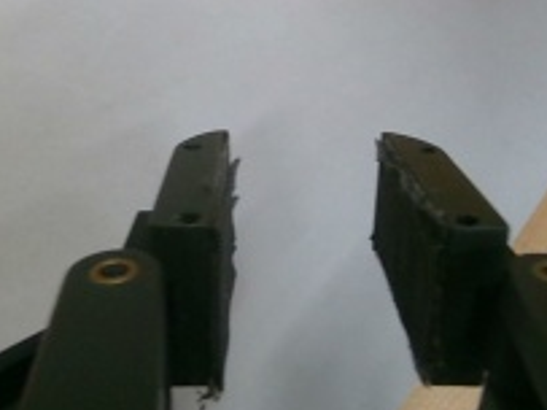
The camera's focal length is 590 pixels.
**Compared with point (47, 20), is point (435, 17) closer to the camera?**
no

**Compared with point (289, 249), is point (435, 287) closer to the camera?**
yes

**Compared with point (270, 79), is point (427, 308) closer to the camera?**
yes

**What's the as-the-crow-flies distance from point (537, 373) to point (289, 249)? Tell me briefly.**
About 3 inches, straight-line.

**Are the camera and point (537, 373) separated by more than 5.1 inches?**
no

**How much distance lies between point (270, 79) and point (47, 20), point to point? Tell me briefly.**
Best guess: 2 inches.

